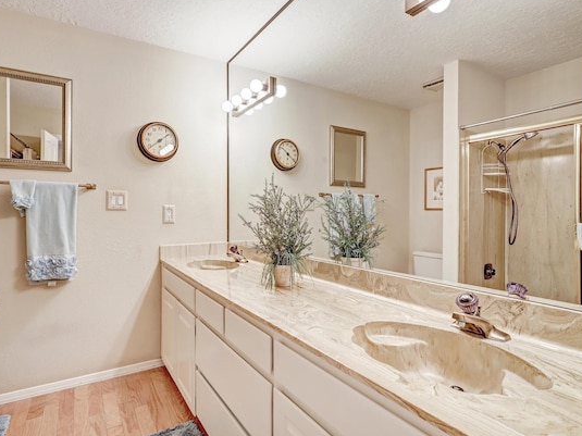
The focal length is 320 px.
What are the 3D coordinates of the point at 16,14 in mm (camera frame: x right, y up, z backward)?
(-1584, 1175, -1808)

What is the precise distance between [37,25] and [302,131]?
5.58 ft

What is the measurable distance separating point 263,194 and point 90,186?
1.08 m

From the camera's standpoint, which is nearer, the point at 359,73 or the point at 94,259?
the point at 359,73

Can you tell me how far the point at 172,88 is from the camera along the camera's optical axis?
2278 mm

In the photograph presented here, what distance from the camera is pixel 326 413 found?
74 centimetres

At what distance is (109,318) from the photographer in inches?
82.6

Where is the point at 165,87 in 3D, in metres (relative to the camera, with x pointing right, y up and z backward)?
(-0.89, 0.93, -2.26)

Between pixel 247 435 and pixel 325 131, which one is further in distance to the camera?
pixel 325 131

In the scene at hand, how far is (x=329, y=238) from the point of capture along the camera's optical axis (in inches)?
61.7

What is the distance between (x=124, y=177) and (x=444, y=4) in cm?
197

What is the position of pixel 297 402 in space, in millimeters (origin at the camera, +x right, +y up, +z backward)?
(16, -480, -843)

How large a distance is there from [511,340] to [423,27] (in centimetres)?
107

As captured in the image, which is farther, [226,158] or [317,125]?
[226,158]

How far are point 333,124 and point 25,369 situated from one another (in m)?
2.25

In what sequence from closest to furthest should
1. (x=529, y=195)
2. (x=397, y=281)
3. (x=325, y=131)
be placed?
1. (x=529, y=195)
2. (x=397, y=281)
3. (x=325, y=131)

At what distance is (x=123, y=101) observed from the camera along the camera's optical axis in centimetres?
211

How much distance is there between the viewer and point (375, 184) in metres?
1.36

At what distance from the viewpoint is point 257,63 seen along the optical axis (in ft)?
7.12

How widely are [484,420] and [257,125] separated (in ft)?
6.43

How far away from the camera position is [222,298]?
1.26m

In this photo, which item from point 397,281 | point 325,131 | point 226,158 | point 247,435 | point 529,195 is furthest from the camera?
point 226,158

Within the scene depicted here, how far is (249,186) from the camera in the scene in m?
2.26
